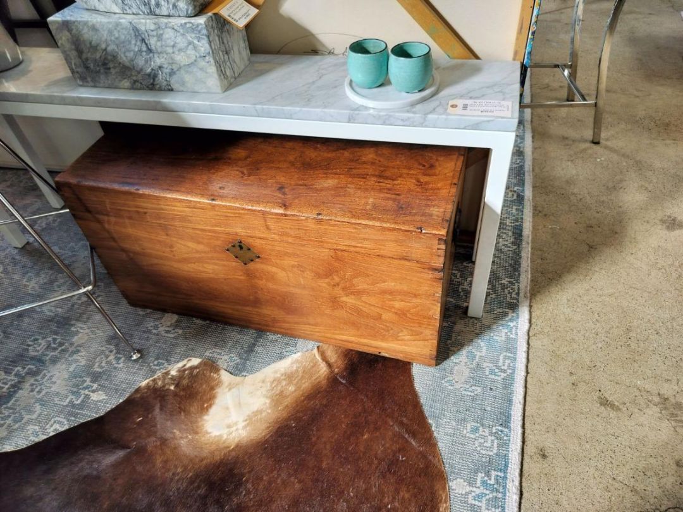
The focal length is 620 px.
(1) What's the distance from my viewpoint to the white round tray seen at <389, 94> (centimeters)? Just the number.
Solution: 115.7
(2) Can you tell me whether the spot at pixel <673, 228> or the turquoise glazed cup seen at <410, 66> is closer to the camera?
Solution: turquoise glazed cup seen at <410, 66>
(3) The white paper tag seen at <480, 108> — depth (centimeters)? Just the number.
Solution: 111.2
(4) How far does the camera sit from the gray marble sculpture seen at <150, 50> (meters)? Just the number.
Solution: 1.199
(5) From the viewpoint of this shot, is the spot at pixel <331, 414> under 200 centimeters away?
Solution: yes
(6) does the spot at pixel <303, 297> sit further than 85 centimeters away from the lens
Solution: yes
